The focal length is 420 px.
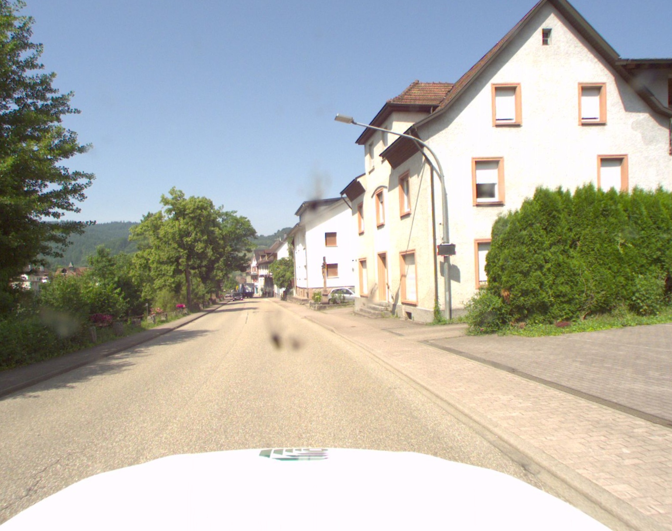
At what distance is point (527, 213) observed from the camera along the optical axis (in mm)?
11672

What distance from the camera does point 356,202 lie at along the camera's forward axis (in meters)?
26.1

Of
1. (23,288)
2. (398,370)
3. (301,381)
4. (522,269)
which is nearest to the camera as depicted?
(301,381)

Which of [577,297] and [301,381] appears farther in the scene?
[577,297]

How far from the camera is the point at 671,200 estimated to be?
12.3m

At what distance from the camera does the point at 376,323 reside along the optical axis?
56.1 ft

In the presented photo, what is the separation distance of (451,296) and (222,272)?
59.1 m

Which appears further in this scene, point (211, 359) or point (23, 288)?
point (23, 288)

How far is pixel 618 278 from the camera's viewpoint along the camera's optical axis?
11717mm

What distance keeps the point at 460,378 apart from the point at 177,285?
33087 mm

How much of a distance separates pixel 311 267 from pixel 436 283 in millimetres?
25143

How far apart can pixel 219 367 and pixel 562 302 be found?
351 inches

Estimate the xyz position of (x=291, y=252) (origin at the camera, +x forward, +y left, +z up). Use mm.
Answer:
(56377, 6310, 1686)

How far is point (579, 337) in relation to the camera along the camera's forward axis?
32.4ft

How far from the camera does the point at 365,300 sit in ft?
81.1

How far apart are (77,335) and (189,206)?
22.4 meters

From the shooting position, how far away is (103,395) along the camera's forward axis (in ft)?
20.7

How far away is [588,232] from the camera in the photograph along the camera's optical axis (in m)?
11.9

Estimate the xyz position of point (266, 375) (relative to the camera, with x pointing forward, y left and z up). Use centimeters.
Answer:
(753, 130, -199)

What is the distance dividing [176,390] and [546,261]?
9792mm

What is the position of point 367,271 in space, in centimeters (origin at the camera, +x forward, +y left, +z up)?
(2419, -162, -36)

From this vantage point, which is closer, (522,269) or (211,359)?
(211,359)

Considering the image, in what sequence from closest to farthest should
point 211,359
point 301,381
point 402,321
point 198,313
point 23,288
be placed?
point 301,381, point 211,359, point 23,288, point 402,321, point 198,313
